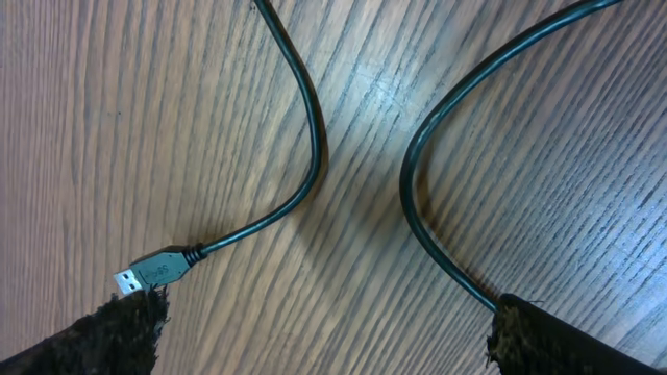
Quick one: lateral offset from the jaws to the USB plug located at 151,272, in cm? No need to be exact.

left 8 cm

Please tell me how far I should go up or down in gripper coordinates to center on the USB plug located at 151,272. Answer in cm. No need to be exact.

down 3 cm

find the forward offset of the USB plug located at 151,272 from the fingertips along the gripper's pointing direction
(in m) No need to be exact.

0.05 m

